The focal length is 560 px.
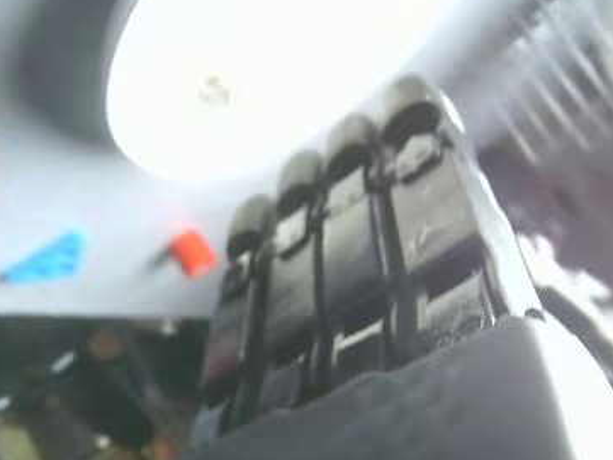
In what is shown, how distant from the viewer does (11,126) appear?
0.233 m

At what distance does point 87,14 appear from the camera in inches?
8.36

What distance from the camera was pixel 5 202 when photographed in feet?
0.904

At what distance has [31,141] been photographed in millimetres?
250

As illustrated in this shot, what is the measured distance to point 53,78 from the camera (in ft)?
0.743

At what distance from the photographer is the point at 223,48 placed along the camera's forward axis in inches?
11.13

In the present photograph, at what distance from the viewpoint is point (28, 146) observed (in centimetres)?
25.0
